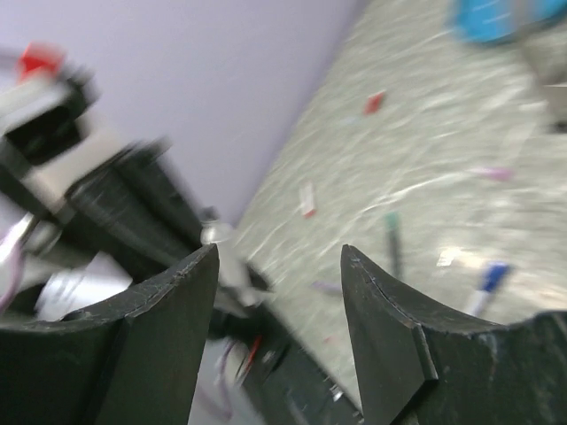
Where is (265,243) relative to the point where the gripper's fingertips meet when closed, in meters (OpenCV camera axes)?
(-0.045, 0.049, 0.559)

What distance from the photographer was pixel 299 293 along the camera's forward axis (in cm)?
57.2

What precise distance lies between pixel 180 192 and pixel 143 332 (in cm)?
16.0

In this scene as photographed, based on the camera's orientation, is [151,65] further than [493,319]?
Yes

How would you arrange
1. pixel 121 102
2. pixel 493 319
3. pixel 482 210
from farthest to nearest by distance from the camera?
pixel 121 102 > pixel 482 210 > pixel 493 319

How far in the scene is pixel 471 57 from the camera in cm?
51.4

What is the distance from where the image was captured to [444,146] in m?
0.482

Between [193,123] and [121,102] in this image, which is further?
[193,123]

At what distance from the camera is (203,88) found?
0.736m

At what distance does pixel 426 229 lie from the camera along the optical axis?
446 mm

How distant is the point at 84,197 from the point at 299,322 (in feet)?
1.344

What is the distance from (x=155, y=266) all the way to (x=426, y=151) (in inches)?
16.46

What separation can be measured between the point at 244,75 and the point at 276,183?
0.250m

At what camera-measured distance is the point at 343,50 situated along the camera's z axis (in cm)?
81.9

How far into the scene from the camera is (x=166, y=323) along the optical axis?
0.291 ft

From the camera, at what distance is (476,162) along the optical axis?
43.4 cm

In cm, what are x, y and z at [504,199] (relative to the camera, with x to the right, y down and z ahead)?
(24.1, -1.3, 38.8)

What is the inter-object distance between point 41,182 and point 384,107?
0.543 metres

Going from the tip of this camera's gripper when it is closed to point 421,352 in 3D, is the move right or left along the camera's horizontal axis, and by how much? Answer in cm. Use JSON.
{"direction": "right", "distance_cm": 2.6}

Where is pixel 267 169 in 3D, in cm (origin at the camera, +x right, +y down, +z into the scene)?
(-5.6, -10.1, 85.4)

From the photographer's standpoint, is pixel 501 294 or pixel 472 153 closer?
pixel 501 294

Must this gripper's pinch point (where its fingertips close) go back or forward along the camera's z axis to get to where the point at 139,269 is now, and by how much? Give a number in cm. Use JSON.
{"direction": "forward", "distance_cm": 6.8}

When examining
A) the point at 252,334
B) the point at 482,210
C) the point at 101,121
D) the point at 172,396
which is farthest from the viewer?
the point at 252,334

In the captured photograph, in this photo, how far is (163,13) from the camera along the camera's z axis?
66.4cm

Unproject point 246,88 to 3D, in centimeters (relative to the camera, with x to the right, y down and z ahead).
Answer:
(-9.7, -27.3, 77.9)

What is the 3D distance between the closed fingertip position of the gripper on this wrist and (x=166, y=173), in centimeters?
11.4

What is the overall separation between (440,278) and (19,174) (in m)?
0.403
